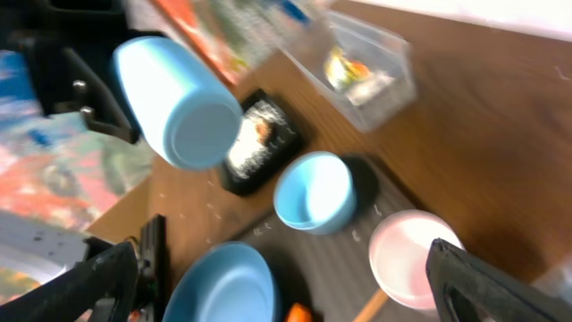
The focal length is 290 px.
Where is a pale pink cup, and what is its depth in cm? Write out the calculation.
Location: (406, 233)
Endpoints: (392, 298), (429, 213)
Span in pixels = sqrt((429 - 392)^2 + (298 - 213)^2) = 93 px
Actual span ≈ 8.1 cm
Distance = focal length * actual span / span in pixels = 290 * 8.1 / 93 = 25.3 cm
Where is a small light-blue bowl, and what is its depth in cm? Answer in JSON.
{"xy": [315, 193], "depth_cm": 46.4}
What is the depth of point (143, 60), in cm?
18.4
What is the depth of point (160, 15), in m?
0.80
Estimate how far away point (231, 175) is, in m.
0.62
